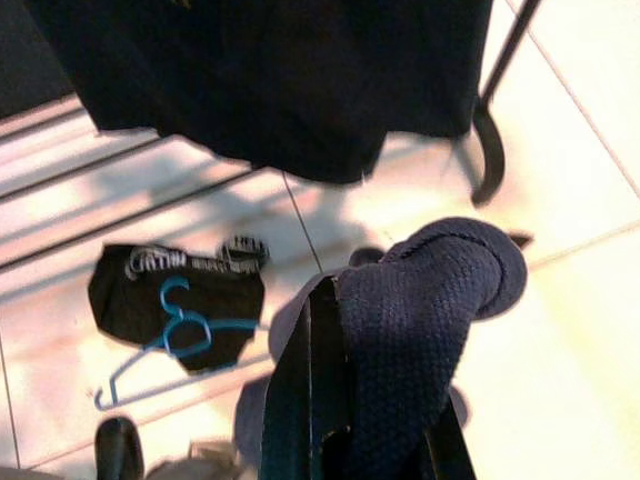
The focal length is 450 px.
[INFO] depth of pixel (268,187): 30 in
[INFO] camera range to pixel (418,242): 4 in
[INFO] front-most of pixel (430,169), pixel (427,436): pixel (427,436)
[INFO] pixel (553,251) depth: 28 in
